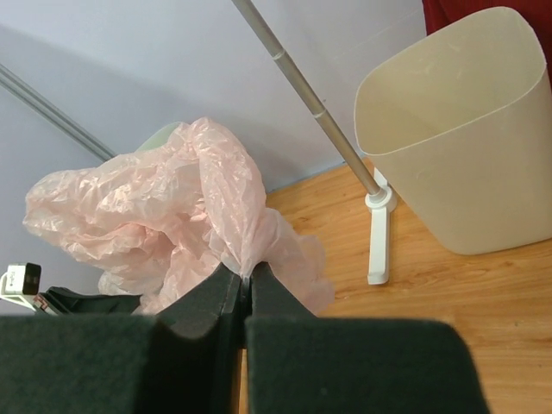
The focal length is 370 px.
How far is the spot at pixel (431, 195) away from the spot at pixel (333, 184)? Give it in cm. 42.6
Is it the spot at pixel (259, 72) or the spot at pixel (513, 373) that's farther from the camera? spot at pixel (259, 72)
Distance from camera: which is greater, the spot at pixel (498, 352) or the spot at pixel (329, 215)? spot at pixel (329, 215)
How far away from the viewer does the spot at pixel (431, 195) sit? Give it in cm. 46.7
